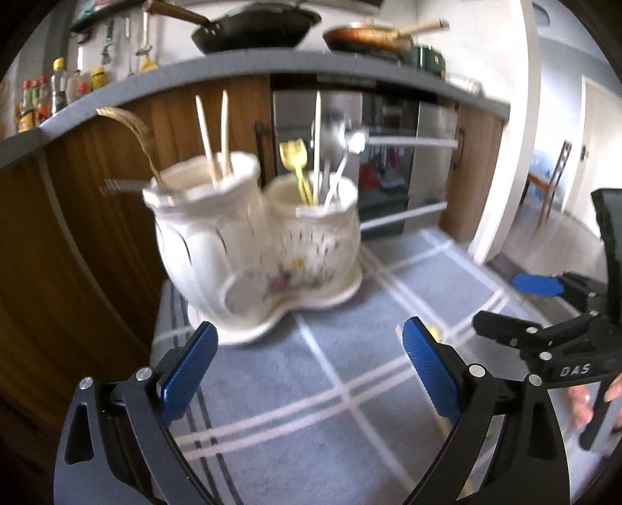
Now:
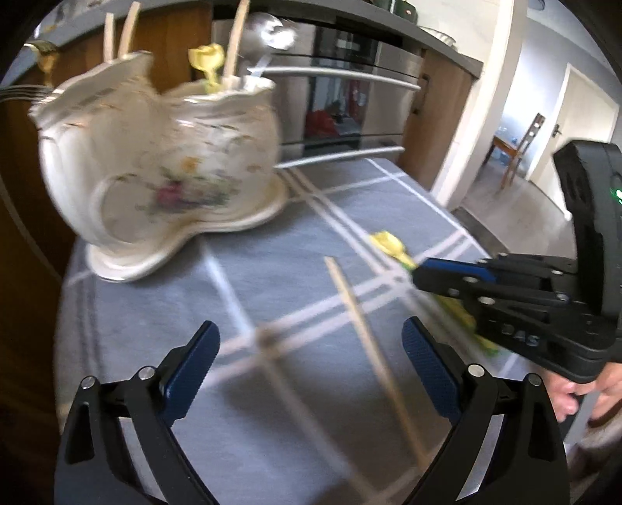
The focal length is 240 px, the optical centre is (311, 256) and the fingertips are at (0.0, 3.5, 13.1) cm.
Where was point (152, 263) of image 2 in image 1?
[259, 333]
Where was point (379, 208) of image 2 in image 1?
[433, 280]
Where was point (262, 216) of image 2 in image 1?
[347, 295]
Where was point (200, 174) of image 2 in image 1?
[306, 268]
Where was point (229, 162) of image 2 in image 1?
[328, 258]
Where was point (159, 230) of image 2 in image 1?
[266, 307]
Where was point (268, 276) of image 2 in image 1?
[350, 342]
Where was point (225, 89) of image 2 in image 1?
[319, 195]
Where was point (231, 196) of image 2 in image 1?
[325, 282]
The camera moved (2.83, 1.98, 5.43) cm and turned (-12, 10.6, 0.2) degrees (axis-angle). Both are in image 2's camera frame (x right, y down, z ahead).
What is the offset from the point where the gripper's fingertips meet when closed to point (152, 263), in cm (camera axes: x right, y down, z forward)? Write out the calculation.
Match in image 1: (259, 333)
Lens distortion: too large to triangulate
Estimated depth ≈ 14.0 cm
Right of the camera ≈ -11.0 cm
Down from the camera ≈ 0.5 cm
From the fingertips = (right, down, depth) − fingertips = (-11.0, 0.5, 14.0) − (0.0, 3.5, 13.1) = (-11.0, -3.0, 0.9) cm
Between the fingers? no
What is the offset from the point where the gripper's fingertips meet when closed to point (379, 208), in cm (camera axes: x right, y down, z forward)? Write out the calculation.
Match in image 1: (433, 280)
Lens distortion: too large to triangulate
Estimated depth ≈ 24.2 cm
Right of the camera ≈ 7.2 cm
Down from the camera ≈ -5.1 cm
From the fingertips = (right, down, depth) − fingertips = (7.2, -5.1, 24.2) − (0.0, 3.5, 13.1) = (7.2, -8.6, 11.1) cm
Between the fingers? no
